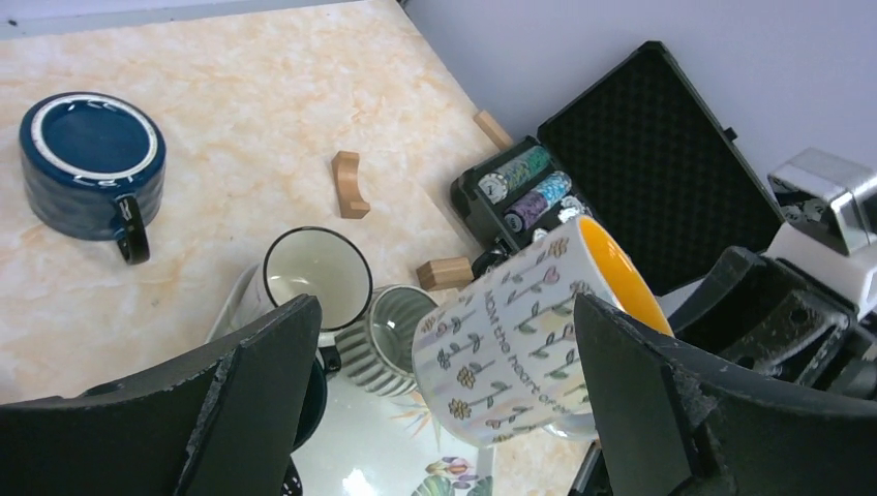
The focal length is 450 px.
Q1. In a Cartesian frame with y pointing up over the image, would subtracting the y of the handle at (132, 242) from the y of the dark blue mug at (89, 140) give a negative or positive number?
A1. Positive

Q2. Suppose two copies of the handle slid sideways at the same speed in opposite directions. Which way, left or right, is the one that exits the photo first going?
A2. Left

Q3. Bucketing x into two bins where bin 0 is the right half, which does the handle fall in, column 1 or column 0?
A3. Column 1

